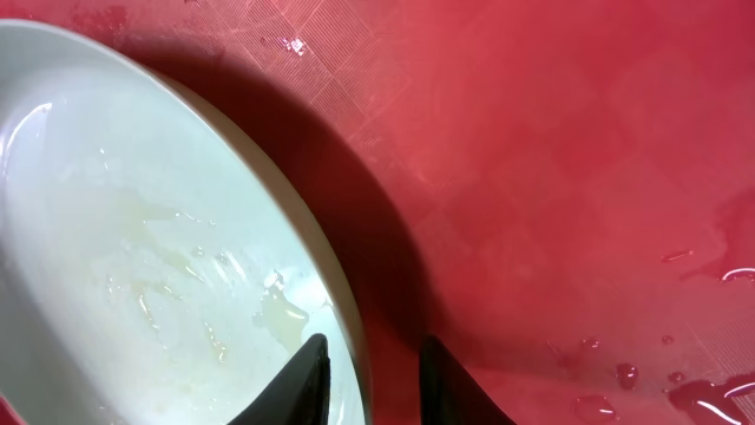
Query: What's the approach-axis offset to the white plate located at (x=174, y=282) from the fingertips in inches? Digits only.
Result: 1.1
Query: With depth held fixed, what translation aligns the gripper with the white plate in inches? Digits only. Positive means left and up.
Result: (+2.5, +0.0)
